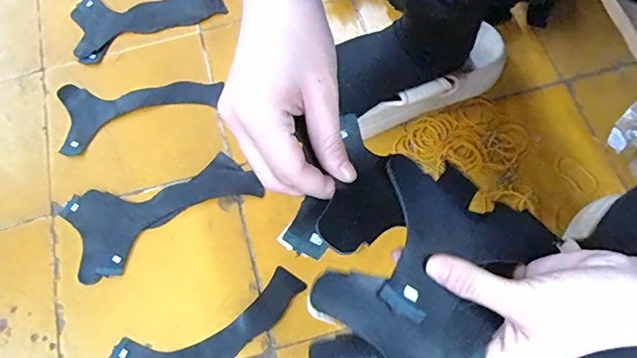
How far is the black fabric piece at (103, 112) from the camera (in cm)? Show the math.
Opposite edges: (57, 95), (221, 91)
True size: about 19.5 cm
Size in pixels = sqrt((221 - 57)^2 + (95 - 91)^2) = 164 px
Focal length: about 480 px
Depth = focal length * true size / size in pixels = 480 * 19.5 / 164 = 57.1 cm
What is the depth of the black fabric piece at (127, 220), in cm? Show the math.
Opposite edges: (81, 240), (258, 181)
True size: about 20.1 cm
Size in pixels = sqrt((258 - 81)^2 + (240 - 181)^2) = 187 px
Depth = focal length * true size / size in pixels = 480 * 20.1 / 187 = 51.6 cm
